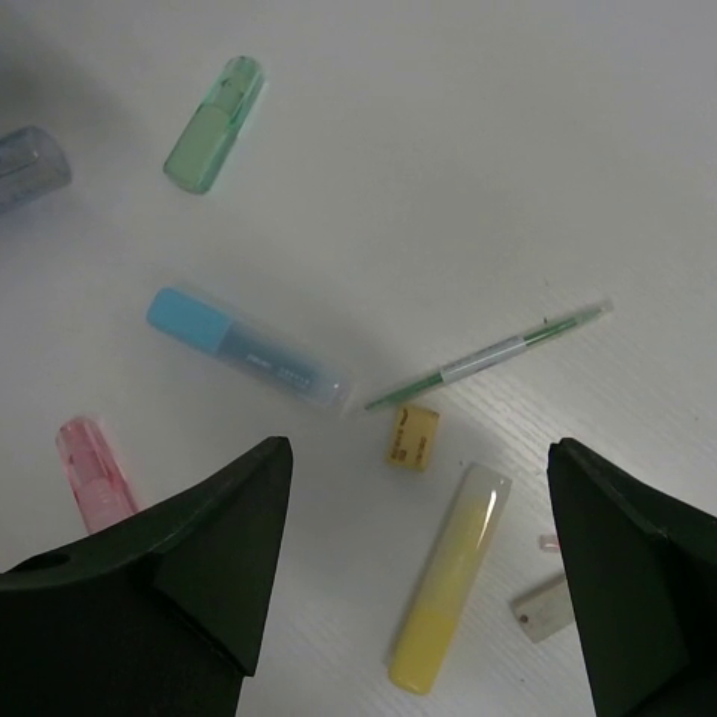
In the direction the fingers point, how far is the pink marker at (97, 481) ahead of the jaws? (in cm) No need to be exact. 8 cm
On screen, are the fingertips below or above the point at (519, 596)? above
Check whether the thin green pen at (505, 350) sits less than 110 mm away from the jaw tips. no
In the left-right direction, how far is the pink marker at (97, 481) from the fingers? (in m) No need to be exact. left by 0.18 m
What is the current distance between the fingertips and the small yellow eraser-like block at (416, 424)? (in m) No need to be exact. 0.16 m
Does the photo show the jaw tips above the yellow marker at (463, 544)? yes
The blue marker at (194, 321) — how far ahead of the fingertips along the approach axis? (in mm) 146 mm
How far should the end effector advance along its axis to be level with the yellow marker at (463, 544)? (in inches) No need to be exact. 2 in
